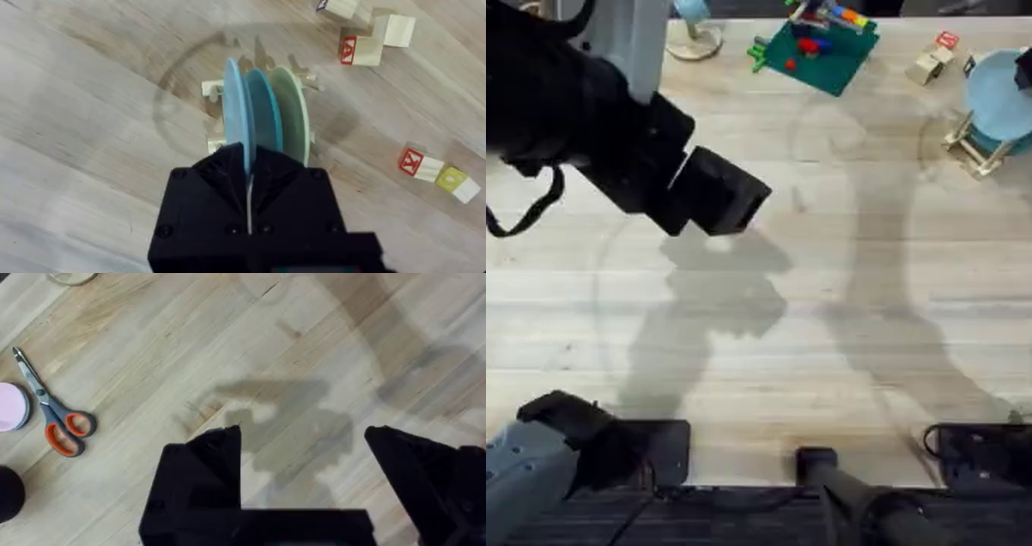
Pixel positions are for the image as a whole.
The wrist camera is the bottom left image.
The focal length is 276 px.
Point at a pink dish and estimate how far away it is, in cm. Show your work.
Position in the image: (11, 406)
Edges: (16, 384), (16, 430)
Size in pixels = 430 - 384 = 46 px
Real size: about 7.4 cm
Distance from the camera = focal length * real size / size in pixels = 276 * 7.4 / 46 = 44.4 cm
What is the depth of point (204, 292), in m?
0.444
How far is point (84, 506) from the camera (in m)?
0.455
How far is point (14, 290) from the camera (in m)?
0.464
